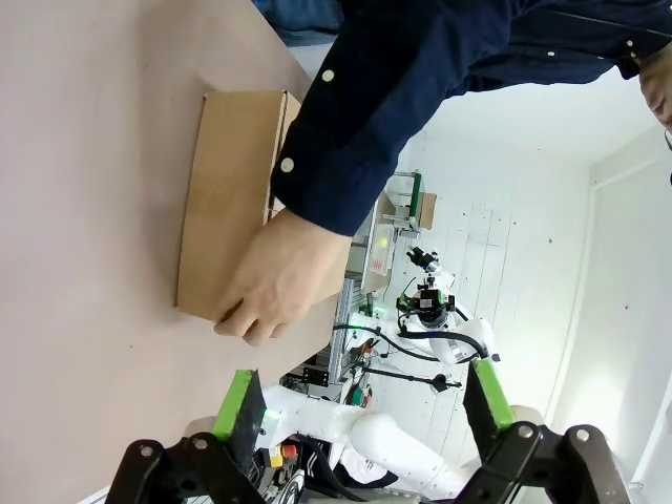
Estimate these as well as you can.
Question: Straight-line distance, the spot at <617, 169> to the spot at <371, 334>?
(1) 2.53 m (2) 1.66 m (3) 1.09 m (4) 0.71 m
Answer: (1)

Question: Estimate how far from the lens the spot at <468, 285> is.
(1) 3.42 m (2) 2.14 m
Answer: (1)

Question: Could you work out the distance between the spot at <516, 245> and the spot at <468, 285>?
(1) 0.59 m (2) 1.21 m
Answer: (1)

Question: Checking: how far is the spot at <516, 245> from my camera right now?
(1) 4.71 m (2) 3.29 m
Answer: (2)

